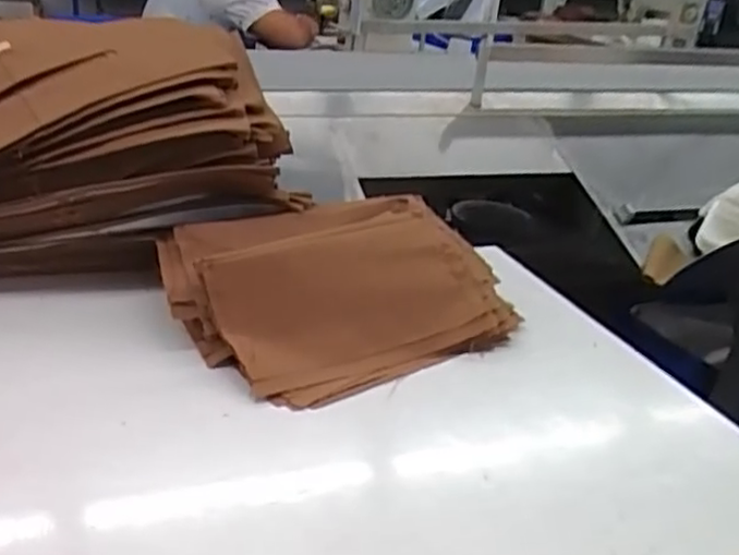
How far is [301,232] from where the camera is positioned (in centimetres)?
55.8

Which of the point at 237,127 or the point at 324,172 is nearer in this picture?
the point at 237,127

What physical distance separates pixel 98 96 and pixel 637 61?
0.997 meters

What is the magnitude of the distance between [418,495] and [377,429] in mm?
60

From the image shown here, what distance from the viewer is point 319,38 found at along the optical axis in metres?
2.182

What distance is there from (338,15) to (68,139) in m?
1.603

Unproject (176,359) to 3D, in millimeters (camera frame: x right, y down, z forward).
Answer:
(-141, 60, 500)

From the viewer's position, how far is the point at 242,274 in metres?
0.518

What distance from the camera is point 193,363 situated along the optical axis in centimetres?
49.9

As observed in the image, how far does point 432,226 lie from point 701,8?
211.4 cm

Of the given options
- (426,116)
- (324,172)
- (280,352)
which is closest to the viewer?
(280,352)

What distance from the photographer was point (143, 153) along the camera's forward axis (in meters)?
0.553

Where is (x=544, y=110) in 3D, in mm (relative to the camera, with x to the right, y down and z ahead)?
(270, -264, 1207)

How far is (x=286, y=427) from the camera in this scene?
47.2 centimetres

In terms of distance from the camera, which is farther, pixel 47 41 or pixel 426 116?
pixel 426 116

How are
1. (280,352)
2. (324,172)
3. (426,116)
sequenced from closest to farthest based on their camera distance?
(280,352)
(324,172)
(426,116)

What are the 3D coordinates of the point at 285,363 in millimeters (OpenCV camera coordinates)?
(-61, 61, 498)

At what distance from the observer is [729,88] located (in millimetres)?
1373

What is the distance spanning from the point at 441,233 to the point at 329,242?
109 millimetres

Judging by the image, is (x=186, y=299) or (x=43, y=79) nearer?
(x=186, y=299)

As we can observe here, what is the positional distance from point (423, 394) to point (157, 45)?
0.382 meters

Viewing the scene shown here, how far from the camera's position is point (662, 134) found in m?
1.215

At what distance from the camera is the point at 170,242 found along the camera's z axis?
557 mm
